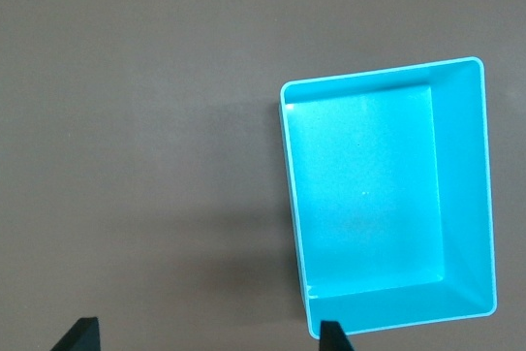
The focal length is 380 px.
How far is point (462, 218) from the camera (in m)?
0.51
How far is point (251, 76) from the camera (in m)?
0.54
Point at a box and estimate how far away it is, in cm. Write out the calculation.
Location: (467, 193)
Opposite edges: (379, 71), (410, 325)
Apparent size = √((410 - 379)² + (325 - 71)²) = 256 px
Real size ≈ 32.1 cm
Depth = focal length × real size / apparent size = 380 × 32.1 / 256 = 47.6 cm
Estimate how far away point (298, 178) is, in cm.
54.9
